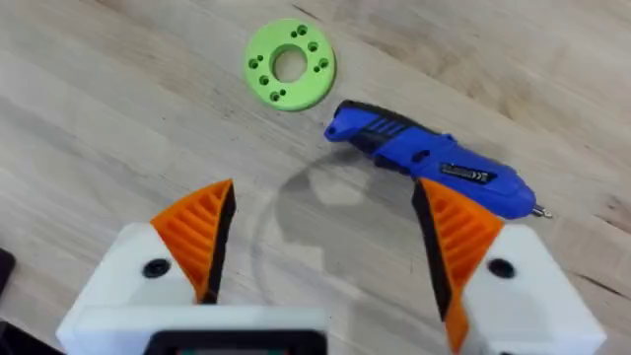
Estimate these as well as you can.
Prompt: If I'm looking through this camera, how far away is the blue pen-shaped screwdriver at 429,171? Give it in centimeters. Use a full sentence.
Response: The distance between the lens and the blue pen-shaped screwdriver at 429,171 is 32.5 cm.

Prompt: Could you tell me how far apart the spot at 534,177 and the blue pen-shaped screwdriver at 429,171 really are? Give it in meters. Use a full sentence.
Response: Taking depth into account, the spot at 534,177 and the blue pen-shaped screwdriver at 429,171 are 0.123 m apart.

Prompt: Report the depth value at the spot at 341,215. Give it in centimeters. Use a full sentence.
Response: Along the camera's viewing axis, the spot at 341,215 is 37.5 cm out.

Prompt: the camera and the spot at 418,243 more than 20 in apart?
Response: No.

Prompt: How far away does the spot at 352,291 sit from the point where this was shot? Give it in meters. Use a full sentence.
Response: The z-distance from the camera to the spot at 352,291 is 0.378 m.

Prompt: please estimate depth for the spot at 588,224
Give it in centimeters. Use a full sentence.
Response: The depth of the spot at 588,224 is 36.2 cm.

